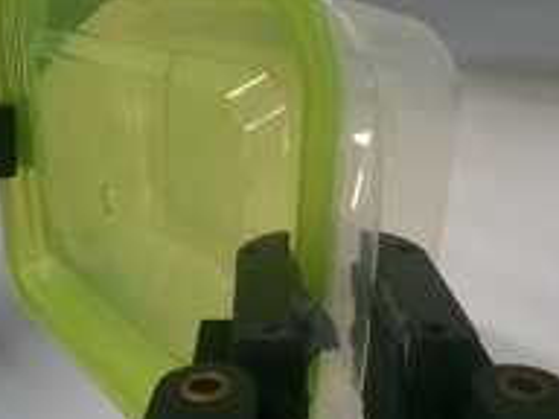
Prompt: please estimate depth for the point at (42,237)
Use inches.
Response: 7.9 inches

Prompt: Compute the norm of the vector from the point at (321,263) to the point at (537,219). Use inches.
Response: 5.7 inches

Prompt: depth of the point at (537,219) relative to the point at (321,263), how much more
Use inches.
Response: 4.8 inches

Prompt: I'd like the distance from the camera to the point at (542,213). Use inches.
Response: 8.2 inches

